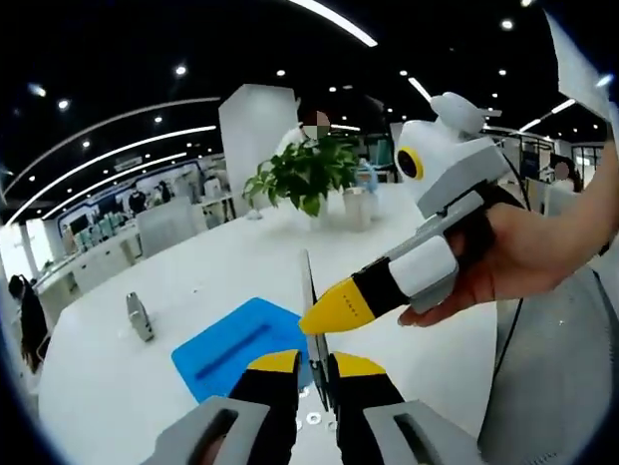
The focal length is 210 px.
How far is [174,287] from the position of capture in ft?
1.568

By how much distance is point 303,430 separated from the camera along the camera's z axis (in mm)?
145

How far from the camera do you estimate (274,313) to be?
29.1 cm

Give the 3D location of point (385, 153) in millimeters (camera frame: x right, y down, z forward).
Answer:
(676, -730, 1730)

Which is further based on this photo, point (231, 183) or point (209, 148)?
point (209, 148)

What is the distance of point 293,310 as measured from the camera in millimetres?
347

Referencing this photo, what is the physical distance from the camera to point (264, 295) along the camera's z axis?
40.2 cm

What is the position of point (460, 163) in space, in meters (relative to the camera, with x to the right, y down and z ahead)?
(0.083, -0.041, 0.092)

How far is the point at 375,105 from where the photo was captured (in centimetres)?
167.1

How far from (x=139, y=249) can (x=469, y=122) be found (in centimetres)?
378.3

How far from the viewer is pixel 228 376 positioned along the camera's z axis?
0.220 meters

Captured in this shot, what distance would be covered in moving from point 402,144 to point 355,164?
22.49 inches

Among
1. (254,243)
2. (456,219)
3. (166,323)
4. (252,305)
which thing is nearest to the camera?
(456,219)

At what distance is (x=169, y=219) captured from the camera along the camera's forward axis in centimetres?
132.5

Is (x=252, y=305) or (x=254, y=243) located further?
(x=254, y=243)

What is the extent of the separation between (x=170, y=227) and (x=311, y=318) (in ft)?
5.225

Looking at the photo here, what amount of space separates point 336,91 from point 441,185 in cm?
441.9

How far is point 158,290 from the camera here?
472 mm

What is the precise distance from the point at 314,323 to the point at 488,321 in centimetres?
30.6

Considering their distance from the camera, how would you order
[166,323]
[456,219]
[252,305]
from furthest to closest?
[166,323] > [252,305] > [456,219]

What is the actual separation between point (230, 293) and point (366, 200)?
46.5cm

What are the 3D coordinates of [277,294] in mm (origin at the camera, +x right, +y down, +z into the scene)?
(-64, 123, 401)

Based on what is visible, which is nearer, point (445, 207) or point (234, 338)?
point (445, 207)
